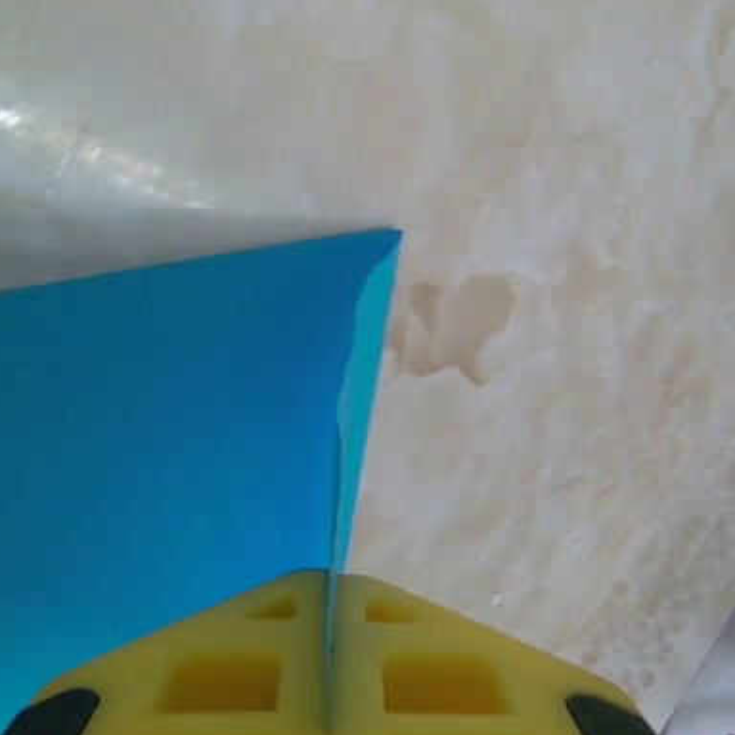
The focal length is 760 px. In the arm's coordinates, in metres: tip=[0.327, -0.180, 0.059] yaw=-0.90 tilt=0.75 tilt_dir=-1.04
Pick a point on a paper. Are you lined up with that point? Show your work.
Paper: at (71, 464)
Spot straight below the gripper: (148, 448)
Error right in the image ≈ -0.012 m
Error up in the image ≈ 0.003 m
Image right, in the arm's axes = (cos(yaw), sin(yaw)) = (cos(-0.90), sin(-0.90)) = (0.622, -0.783)
Image up, in the arm's axes = (-sin(yaw), cos(yaw)) = (0.783, 0.622)
Move = error right × image right + error up × image up = -0.012 × (0.622, -0.783) + 0.003 × (0.783, 0.622) = (-0.005, 0.011) m
New position = tip + move = (0.327, -0.180) + (-0.005, 0.011) = (0.322, -0.169) m
Length of the move = √((-0.005)² + 0.011²) = 0.012 m
Lined up (within 0.02 m)? 0.012 < 0.02, so yes
